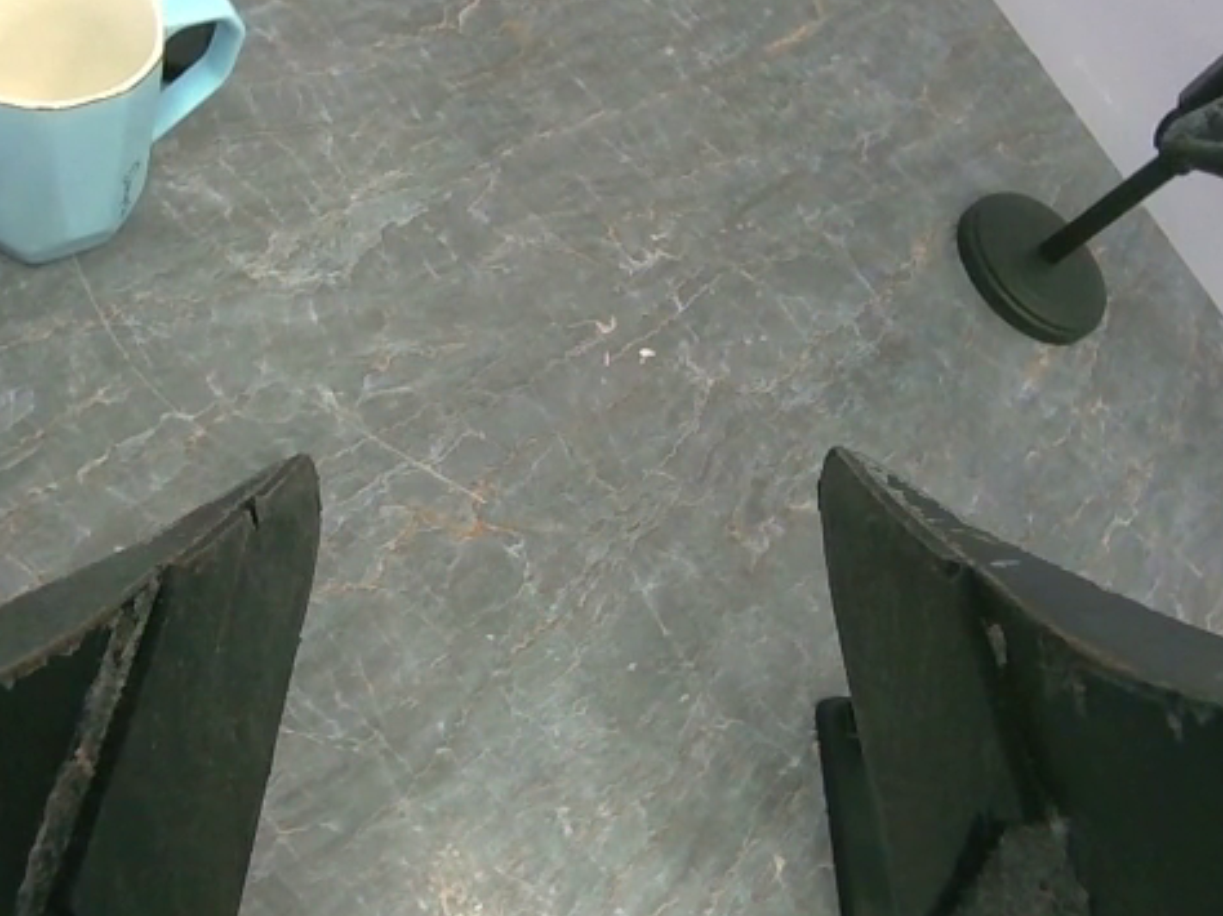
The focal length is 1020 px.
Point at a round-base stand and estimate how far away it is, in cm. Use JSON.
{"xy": [1048, 300], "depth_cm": 64.1}
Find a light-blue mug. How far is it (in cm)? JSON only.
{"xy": [29, 34], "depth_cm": 36.6}
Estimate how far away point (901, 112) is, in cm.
70.5
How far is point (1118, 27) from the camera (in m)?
0.80
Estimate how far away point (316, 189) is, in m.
0.47
